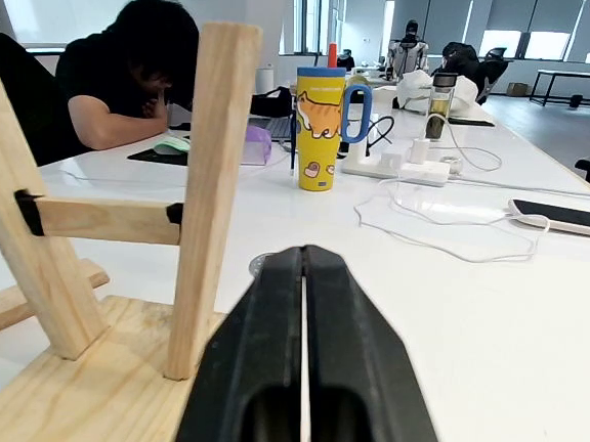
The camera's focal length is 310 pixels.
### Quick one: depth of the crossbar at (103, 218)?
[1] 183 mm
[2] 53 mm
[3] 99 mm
1

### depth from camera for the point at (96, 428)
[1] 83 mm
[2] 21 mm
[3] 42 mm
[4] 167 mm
4

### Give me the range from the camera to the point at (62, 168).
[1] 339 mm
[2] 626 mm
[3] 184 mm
2

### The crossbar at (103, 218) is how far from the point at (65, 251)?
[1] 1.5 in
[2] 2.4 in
2

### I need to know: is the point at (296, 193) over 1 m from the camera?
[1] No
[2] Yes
1

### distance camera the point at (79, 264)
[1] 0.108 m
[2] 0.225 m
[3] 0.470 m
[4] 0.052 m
2

